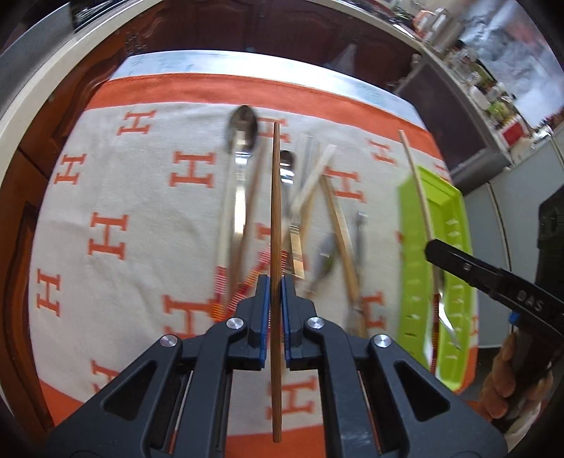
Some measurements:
> Range to the point at x=178, y=263 (inches)?
6.8
> Range to the point at x=218, y=271 (inches)?
7.0
> Range to the point at x=301, y=155 (inches)?
9.7
> Range to the point at x=294, y=394 (inches)?
6.0
